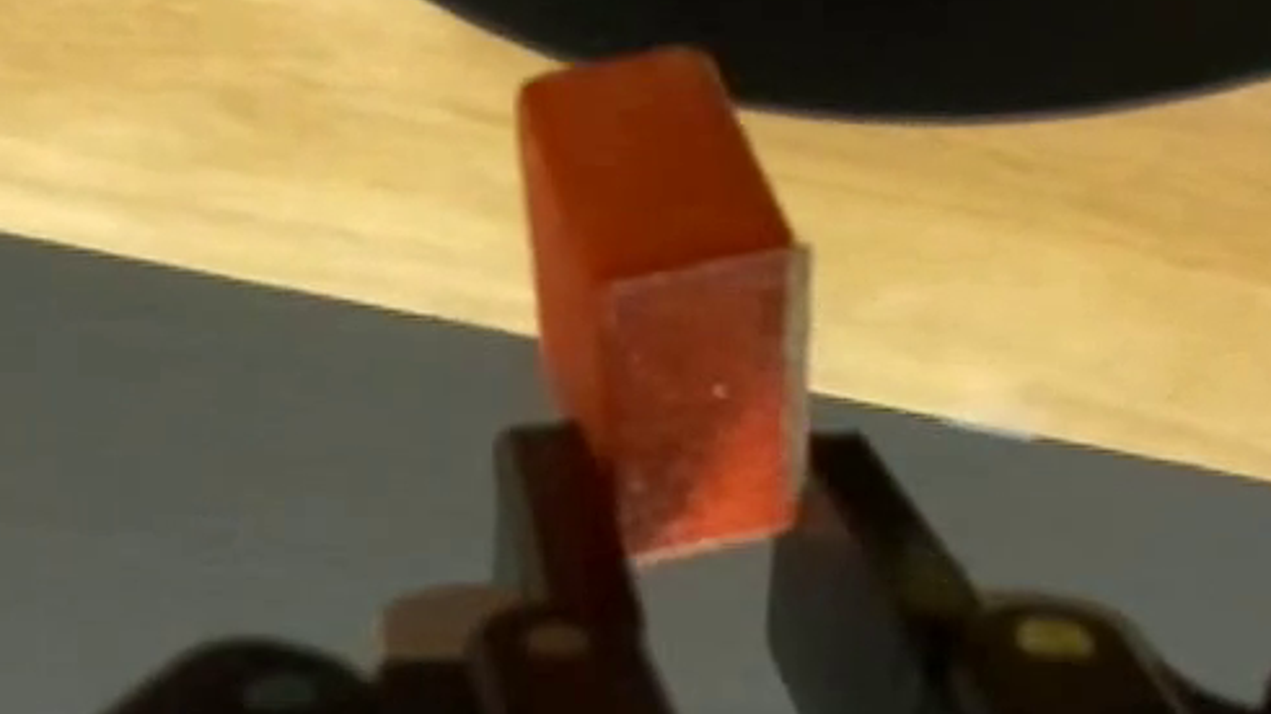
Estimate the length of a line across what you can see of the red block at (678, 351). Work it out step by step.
Physical size ~ 4.2 cm
Endpoints: (645, 55), (700, 549)
Size in the image = sqrt((700 - 645)**2 + (549 - 55)**2) = 497 px
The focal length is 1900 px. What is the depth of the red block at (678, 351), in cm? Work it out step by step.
Distance = focal length * physical size / size in the image = 1900 * 4.2 / 497 = 16.1 cm
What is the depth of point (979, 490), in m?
0.43
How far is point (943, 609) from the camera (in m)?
0.13
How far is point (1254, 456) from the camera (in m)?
0.42
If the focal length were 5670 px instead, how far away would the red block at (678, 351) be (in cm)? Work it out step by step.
Distance = focal length * physical size / size in the image = 5670 * 4.2 / 497 = 47.9 cm
